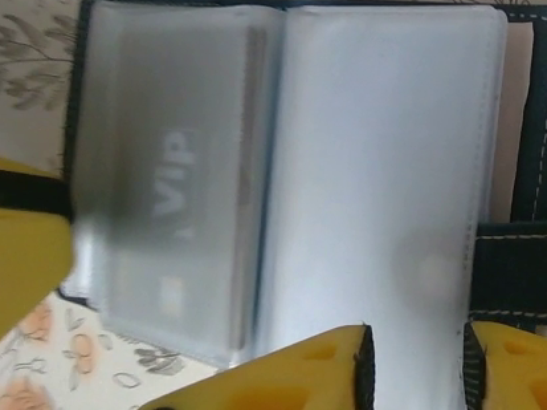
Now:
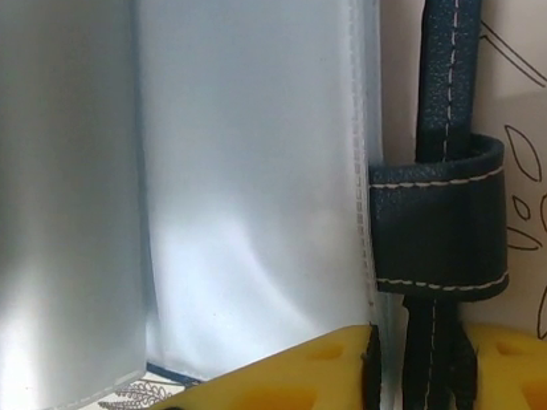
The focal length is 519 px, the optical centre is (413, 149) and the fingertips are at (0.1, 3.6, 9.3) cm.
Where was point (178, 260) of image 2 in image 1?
[291, 278]
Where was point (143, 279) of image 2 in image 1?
[256, 291]
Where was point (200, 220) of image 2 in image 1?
[315, 251]
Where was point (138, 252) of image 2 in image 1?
[253, 270]
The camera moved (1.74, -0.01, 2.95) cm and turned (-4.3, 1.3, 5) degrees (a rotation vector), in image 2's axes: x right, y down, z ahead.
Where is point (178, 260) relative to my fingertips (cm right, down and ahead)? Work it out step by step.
In image 1: (291, 278)
Lens distortion: small
Without the rotation = (291, 278) rotated by (4.3, -1.3, -5) degrees = (291, 248)
Parallax in x = 291 - 178 = 113 px
Pixels from centre = 291 - 413 = -122 px
Depth = (focal length · move right - pixels from centre · move ahead) / parallax = (519 · 1.74 - (-122) · 2.95) / 113 = (903.06 - (-359.9)) / 113 = 1262.96 / 113 = 11.2 cm
Right of the camera = (x - centre x) · depth / focal length = (178 - 413) · 11.2 / 519 = -5.1 cm
Down from the camera = (y - centre y) · depth / focal length = (260 - 149) · 11.2 / 519 = 2.4 cm
From the fingertips = (right, down, depth) - fingertips = (-5.1, 2.4, 11.2) - (0.1, 3.6, 9.3) = (-5.2, -1.2, 1.9) cm
Would the fingertips close on that exact spot? no
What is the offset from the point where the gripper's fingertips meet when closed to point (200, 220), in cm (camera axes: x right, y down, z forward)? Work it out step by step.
In image 1: (315, 251)
Lens distortion: small
Without the rotation = (315, 251) rotated by (4.3, -1.3, -5) degrees = (312, 220)
Parallax in x = 312 - 200 = 112 px
Pixels from centre = 312 - 413 = -101 px
Depth = (focal length · move right - pixels from centre · move ahead) / parallax = (519 · 1.74 - (-101) · 2.95) / 112 = (903.06 - (-297.95)) / 112 = 1201.01 / 112 = 10.7 cm
Right of the camera = (x - centre x) · depth / focal length = (200 - 413) · 10.7 / 519 = -4.4 cm
Down from the camera = (y - centre y) · depth / focal length = (220 - 149) · 10.7 / 519 = 1.5 cm
From the fingertips = (right, down, depth) - fingertips = (-4.4, 1.5, 10.7) - (0.1, 3.6, 9.3) = (-4.5, -2.1, 1.4) cm
Would the fingertips close on that exact spot? no
